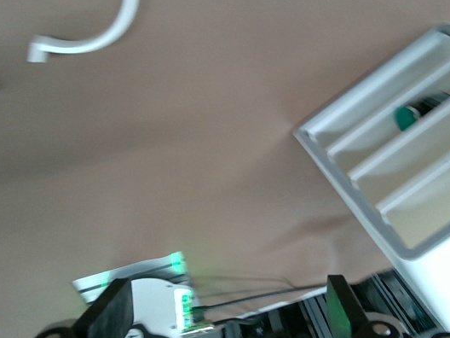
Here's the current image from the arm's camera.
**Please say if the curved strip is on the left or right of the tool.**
Left!

